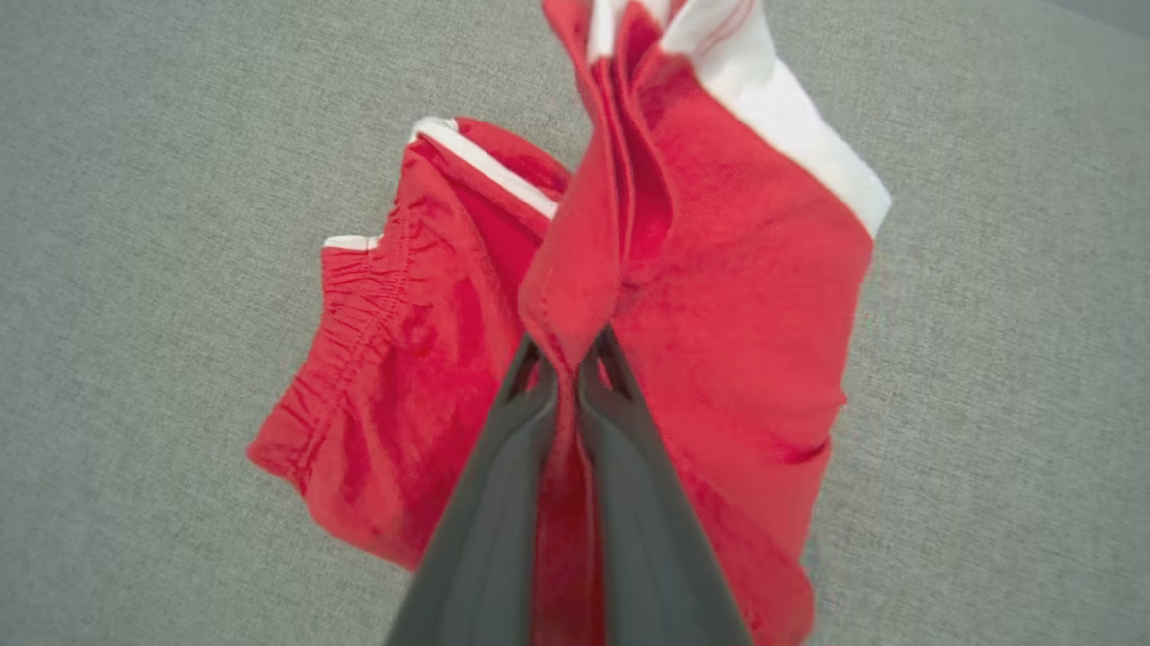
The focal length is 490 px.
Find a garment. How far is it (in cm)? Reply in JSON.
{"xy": [393, 370], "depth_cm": 14.5}
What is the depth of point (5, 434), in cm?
19.2
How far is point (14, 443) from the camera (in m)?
0.191
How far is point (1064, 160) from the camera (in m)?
0.200
